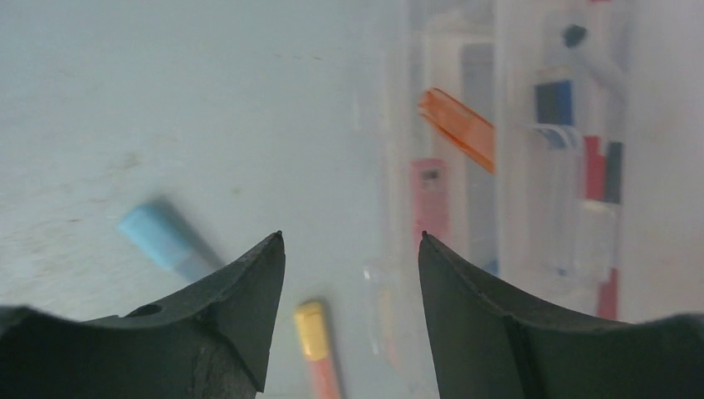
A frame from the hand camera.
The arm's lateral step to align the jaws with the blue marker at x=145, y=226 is 13.5cm to the left.
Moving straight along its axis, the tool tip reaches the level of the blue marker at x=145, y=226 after 5.2cm.
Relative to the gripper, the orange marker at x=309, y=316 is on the left.
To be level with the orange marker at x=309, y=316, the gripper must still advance 2.7cm.
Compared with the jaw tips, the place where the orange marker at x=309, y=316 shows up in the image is lower.
